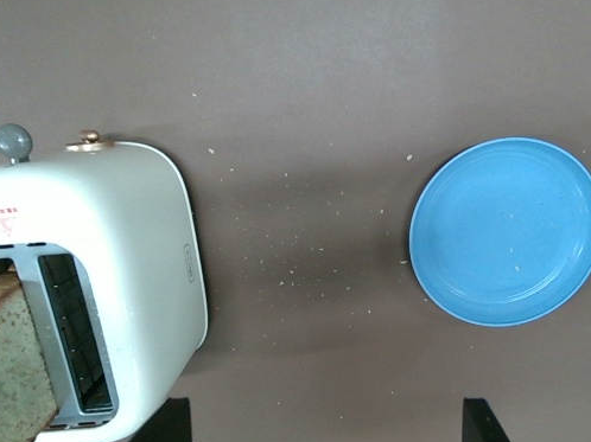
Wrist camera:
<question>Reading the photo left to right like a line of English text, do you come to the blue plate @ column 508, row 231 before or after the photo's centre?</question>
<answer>after</answer>
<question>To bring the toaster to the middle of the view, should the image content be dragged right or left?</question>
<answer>right</answer>
